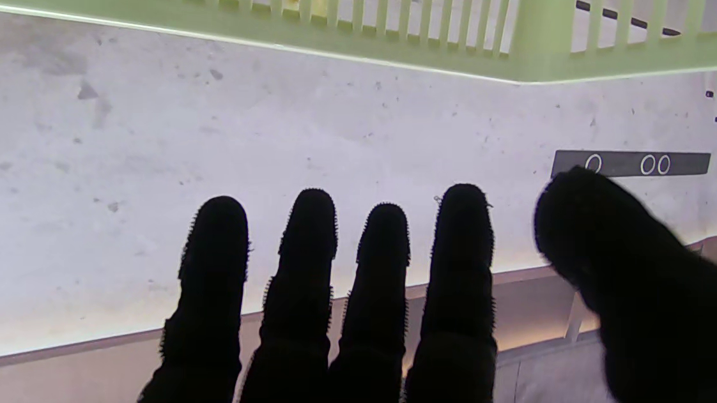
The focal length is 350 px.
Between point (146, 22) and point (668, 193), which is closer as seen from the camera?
point (146, 22)

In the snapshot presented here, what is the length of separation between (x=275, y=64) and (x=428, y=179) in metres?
0.185

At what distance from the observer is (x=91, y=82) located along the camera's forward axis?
24.7 centimetres

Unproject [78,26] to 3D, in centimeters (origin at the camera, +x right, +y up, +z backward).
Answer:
(-19.4, 12.2, -23.7)

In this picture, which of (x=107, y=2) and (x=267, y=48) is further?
(x=267, y=48)

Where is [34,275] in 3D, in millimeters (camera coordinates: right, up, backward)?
(-242, -56, -257)

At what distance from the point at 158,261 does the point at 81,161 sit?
0.096m

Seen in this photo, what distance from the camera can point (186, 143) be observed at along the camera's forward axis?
281 millimetres

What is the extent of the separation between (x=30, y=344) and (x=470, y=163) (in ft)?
1.376

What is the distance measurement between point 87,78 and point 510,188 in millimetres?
414

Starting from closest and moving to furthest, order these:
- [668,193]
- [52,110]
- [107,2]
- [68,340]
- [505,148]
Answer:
[107,2] < [52,110] < [68,340] < [505,148] < [668,193]

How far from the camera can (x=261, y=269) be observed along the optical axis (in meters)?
0.327

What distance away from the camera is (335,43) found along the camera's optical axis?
9.94 inches

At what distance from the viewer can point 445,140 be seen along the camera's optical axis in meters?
0.362

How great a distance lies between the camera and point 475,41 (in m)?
0.306

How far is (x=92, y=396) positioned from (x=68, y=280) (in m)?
0.106

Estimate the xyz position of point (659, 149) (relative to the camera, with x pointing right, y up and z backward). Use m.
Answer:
(0.453, 0.078, -0.522)

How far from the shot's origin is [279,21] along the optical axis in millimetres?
234

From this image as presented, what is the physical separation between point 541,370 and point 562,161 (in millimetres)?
323

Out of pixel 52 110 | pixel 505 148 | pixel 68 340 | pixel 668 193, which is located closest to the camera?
pixel 52 110

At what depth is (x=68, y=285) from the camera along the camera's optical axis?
0.881 feet

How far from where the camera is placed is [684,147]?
0.549m

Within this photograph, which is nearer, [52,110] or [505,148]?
[52,110]
